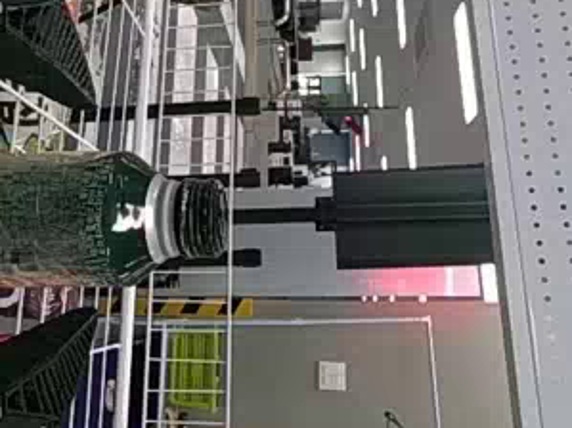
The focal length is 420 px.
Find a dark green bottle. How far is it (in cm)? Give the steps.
Position in the image: (50, 220)
Edge pixels: (73, 155), (73, 283)
Span in pixels = 283 - 155 = 128 px
Real span: about 5.7 cm
Depth = focal length * real span / span in pixels = 420 * 5.7 / 128 = 18.7 cm
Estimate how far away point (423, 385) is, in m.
1.829
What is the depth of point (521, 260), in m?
0.359
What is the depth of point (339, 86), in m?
9.392
